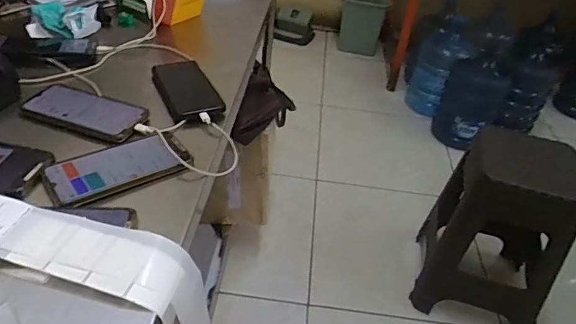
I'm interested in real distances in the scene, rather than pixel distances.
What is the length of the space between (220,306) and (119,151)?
35.12 inches

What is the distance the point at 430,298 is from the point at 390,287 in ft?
0.441

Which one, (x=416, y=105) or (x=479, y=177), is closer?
(x=479, y=177)

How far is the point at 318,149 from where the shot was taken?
85.10 inches

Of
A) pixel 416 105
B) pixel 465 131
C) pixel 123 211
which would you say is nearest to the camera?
pixel 123 211

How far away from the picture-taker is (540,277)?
50.23 inches

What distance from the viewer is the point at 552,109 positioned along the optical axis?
2236 millimetres

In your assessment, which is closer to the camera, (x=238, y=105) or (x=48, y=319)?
(x=48, y=319)

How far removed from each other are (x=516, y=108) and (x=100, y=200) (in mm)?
1814

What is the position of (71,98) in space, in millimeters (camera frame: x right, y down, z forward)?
(-325, -95, 689)

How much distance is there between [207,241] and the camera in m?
1.356

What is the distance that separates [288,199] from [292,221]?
300 millimetres

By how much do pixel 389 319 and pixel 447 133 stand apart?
3.704 ft

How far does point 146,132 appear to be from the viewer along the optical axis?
652 millimetres

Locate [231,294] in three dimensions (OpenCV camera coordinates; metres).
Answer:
(-0.174, 0.409, 1.421)

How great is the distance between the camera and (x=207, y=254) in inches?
52.77

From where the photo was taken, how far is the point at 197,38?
99.5 centimetres

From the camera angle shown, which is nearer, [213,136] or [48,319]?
[48,319]

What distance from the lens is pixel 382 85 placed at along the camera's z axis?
2640 mm

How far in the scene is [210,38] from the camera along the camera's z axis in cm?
98.6

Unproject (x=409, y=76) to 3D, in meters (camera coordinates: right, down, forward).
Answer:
(0.654, -0.463, 2.481)

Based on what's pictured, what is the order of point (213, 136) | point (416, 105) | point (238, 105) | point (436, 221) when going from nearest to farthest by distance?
point (213, 136) < point (238, 105) < point (436, 221) < point (416, 105)
